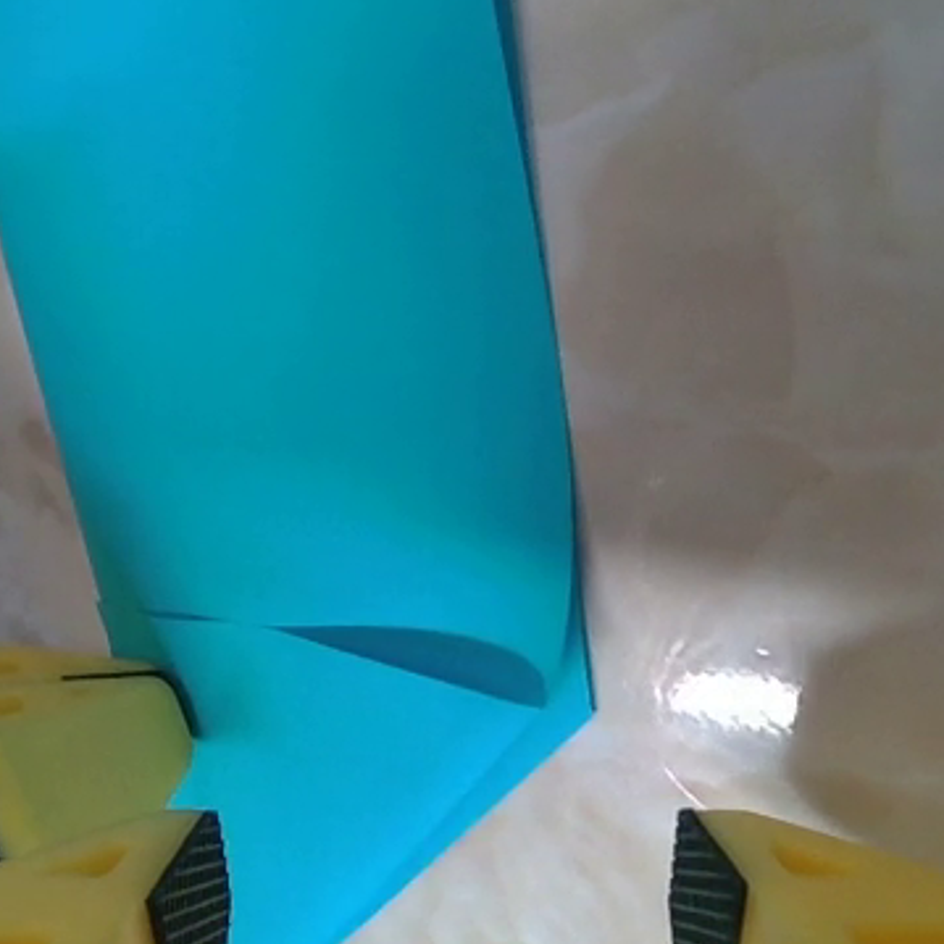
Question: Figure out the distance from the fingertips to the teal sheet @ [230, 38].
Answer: approx. 91 mm

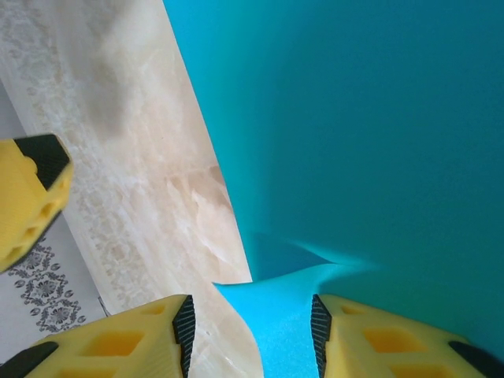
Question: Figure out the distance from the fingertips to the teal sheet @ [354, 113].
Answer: approx. 63 mm

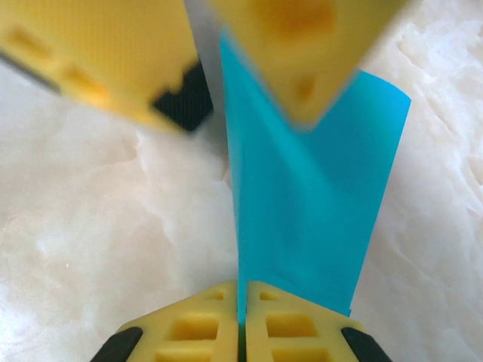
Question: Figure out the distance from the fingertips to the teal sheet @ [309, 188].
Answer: approx. 52 mm

